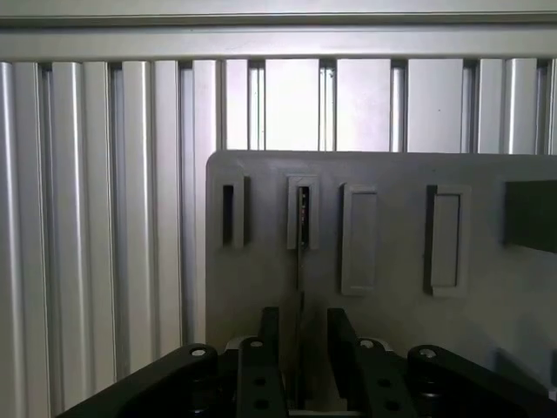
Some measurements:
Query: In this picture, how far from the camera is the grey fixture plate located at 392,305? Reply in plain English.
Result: Around 0.187 meters.
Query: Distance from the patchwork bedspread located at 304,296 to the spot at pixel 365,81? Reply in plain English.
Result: I can't find the patchwork bedspread in this picture.
